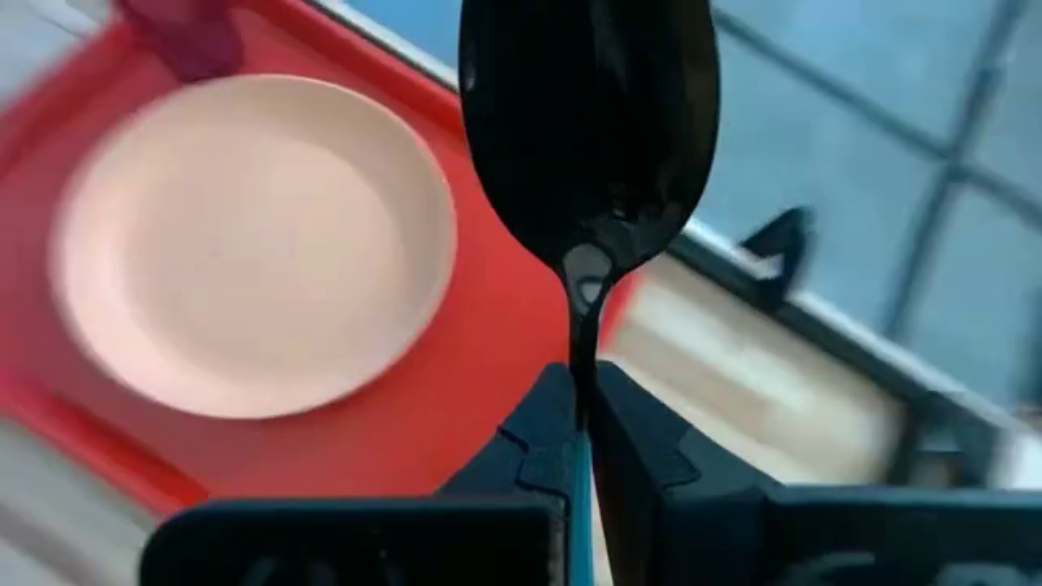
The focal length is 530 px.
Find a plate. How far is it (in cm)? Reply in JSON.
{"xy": [254, 235], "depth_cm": 38.8}
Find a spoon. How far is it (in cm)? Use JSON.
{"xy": [591, 72], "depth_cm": 9.1}
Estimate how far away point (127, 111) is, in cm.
40.6
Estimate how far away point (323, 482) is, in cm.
35.2
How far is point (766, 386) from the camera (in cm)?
42.2
